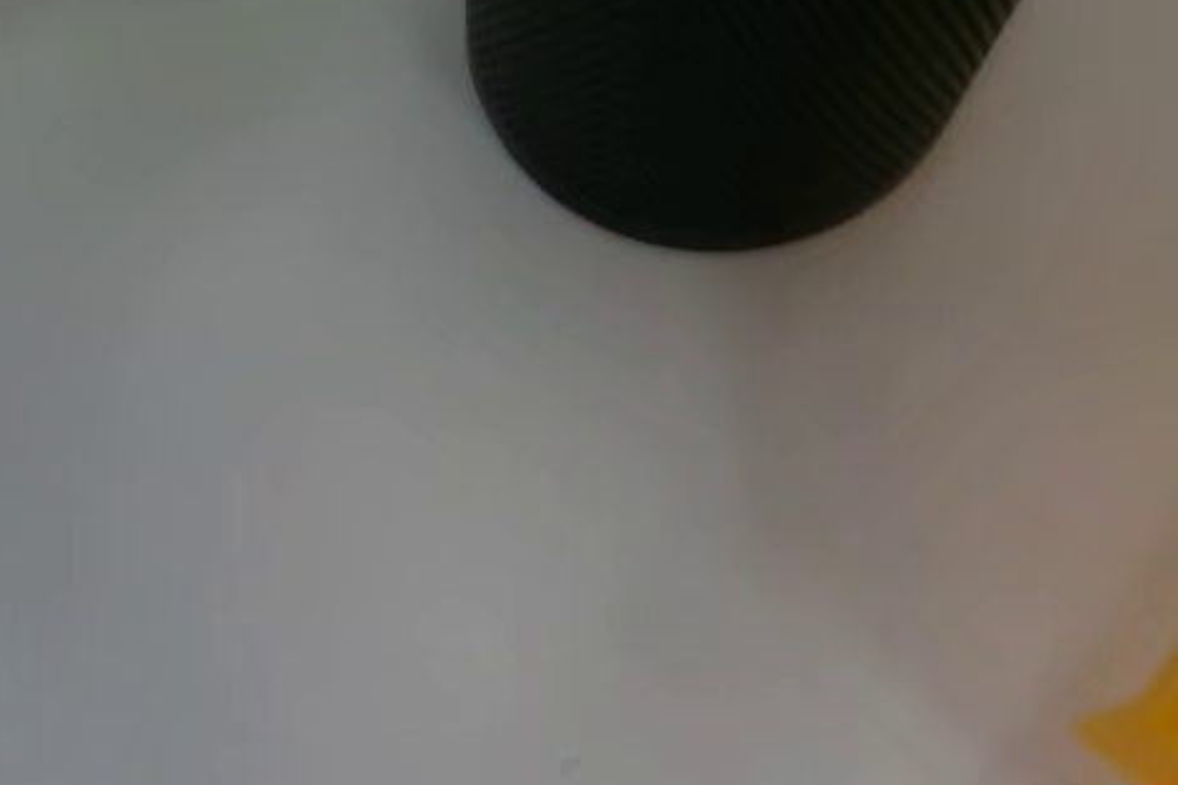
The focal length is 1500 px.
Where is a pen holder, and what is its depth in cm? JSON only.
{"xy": [733, 110], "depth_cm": 19.6}
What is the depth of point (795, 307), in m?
0.23
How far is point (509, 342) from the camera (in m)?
0.23
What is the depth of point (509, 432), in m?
0.23
